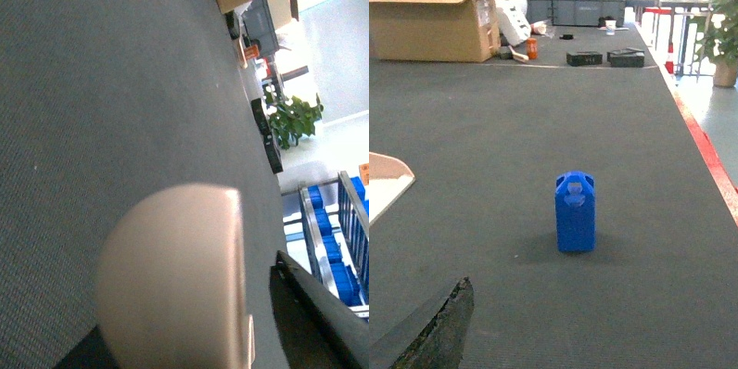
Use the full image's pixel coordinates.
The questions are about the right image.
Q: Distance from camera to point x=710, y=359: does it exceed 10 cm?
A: yes
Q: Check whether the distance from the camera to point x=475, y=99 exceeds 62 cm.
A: yes
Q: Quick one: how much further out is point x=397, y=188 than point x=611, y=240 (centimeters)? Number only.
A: 13.5
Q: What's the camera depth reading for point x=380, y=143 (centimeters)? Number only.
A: 80.7
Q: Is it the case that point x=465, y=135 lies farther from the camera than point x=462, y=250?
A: yes
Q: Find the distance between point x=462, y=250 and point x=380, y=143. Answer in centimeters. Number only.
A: 45.3
